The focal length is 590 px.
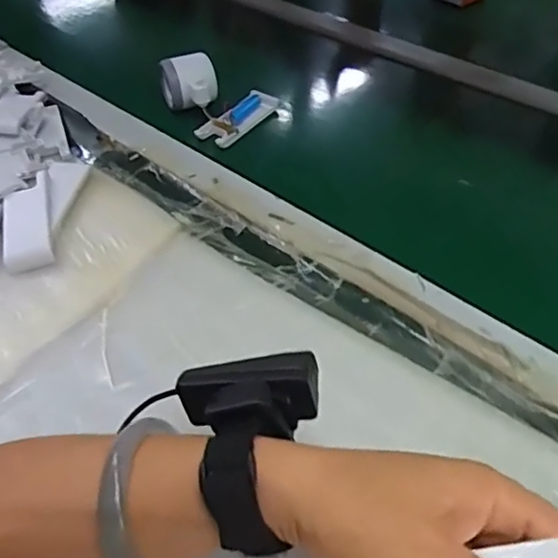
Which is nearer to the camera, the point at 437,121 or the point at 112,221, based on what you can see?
the point at 112,221

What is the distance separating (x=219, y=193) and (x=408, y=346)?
0.777 ft

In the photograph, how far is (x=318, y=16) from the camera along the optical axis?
2.728ft

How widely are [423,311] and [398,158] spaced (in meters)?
0.753

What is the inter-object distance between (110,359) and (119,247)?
0.342ft

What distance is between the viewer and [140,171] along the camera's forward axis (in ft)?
1.927

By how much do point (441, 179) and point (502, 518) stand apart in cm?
94.9

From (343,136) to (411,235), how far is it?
25.0 cm

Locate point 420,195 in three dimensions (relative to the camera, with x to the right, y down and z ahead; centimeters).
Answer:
(28.4, -16.8, 117.3)

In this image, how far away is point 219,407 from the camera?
11.79 inches

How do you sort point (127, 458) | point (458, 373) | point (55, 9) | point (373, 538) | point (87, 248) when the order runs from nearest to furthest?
point (373, 538) < point (127, 458) < point (458, 373) < point (87, 248) < point (55, 9)

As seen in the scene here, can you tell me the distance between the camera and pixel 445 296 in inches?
18.63

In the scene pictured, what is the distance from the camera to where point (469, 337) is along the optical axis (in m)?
0.447

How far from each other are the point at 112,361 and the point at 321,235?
0.198 m

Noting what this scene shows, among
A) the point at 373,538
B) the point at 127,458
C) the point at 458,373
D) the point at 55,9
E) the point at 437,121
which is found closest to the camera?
the point at 373,538

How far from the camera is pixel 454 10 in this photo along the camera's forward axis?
872 millimetres

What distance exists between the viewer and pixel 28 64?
69.5cm

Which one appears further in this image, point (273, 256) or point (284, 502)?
point (273, 256)

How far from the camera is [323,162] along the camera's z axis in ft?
4.036

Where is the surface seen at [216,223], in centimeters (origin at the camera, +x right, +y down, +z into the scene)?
(-5.6, -5.1, 53.6)

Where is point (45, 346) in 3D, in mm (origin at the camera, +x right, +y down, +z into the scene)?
(-174, 49, 454)

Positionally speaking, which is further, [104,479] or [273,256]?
[273,256]

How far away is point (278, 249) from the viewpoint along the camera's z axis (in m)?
0.510
